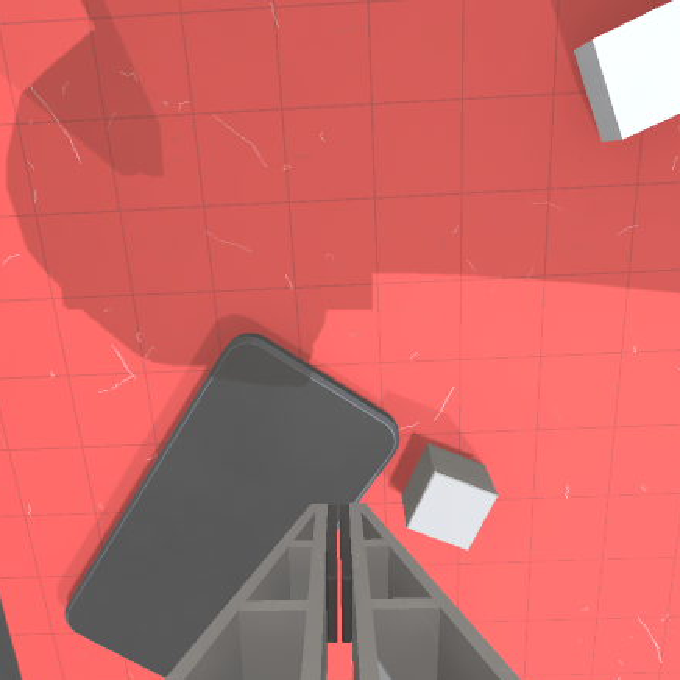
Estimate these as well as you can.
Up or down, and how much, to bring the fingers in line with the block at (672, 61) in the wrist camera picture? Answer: 4.2 in up
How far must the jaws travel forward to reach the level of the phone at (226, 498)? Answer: 3.1 in
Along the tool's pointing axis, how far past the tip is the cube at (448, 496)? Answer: 2.4 in
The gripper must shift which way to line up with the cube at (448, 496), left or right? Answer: right
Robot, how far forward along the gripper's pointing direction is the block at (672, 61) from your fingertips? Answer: 2.5 in
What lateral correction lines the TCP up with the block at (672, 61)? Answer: 3.7 in to the right
